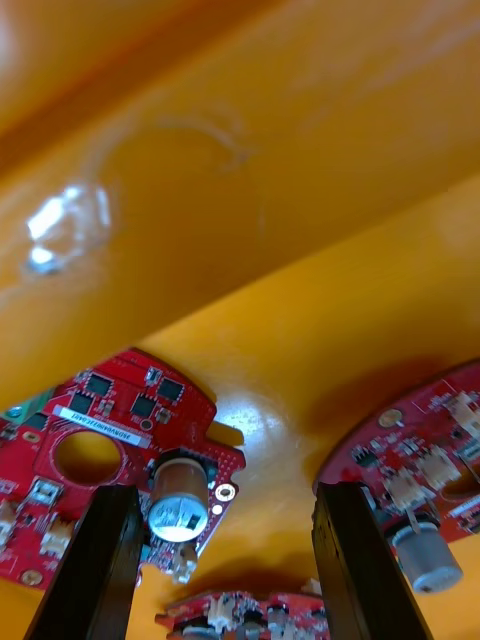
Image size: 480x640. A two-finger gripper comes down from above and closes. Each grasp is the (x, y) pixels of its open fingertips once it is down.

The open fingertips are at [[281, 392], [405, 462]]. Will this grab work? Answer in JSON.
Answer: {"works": false, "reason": "misses"}

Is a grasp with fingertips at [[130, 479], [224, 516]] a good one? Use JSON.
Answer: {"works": true}

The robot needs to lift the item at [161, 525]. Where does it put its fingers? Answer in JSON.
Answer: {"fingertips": [[107, 501], [247, 496]]}

